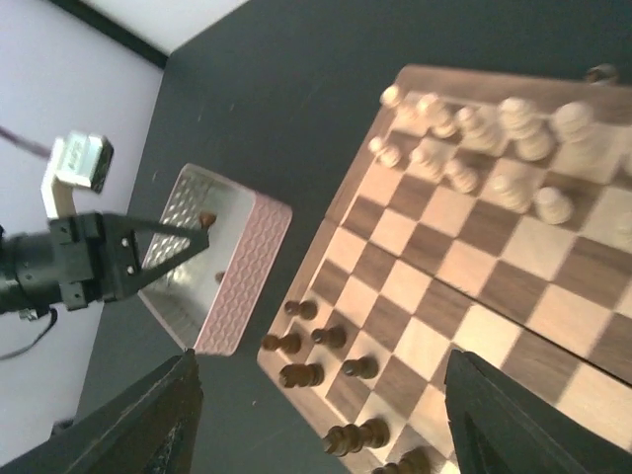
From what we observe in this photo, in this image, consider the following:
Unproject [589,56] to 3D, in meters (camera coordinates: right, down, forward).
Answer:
(0.180, -0.118, 0.248)

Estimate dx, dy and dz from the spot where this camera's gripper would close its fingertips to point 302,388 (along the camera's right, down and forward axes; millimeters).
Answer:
(-10, 86, 210)

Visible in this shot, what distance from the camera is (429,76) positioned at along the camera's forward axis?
29.9 cm

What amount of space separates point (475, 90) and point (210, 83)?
1.509ft

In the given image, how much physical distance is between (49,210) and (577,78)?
378 millimetres

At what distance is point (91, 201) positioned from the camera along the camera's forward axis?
2.370 ft

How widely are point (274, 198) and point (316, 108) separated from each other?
10.9 cm

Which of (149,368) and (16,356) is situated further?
(16,356)

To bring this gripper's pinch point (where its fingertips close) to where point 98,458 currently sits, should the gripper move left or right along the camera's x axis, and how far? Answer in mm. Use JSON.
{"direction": "left", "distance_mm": 33}

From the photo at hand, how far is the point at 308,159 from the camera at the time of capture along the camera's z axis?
0.404 m

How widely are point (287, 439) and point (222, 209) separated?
0.276m

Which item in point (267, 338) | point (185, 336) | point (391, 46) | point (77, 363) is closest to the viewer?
point (267, 338)

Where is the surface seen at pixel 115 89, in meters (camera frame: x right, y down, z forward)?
(-0.388, -0.293, 0.754)

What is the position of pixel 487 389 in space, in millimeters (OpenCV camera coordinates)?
(33, 28, 71)

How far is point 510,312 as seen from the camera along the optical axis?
0.219 m

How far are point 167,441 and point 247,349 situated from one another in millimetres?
325

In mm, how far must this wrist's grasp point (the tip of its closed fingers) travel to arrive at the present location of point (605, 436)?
170

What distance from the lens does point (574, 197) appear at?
21.3 cm

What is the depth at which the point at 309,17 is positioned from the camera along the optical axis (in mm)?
475

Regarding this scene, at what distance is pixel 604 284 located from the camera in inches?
7.62

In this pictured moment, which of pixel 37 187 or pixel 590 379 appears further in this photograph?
pixel 37 187

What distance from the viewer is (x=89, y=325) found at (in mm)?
714

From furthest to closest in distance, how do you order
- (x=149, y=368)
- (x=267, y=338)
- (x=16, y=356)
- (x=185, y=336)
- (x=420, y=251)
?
1. (x=16, y=356)
2. (x=149, y=368)
3. (x=185, y=336)
4. (x=267, y=338)
5. (x=420, y=251)

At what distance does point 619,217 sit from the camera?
0.617 ft

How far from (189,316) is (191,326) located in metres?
0.030

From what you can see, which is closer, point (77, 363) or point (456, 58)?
point (456, 58)

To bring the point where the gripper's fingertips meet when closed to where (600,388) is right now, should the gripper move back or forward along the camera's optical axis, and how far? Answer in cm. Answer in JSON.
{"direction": "forward", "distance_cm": 8.9}
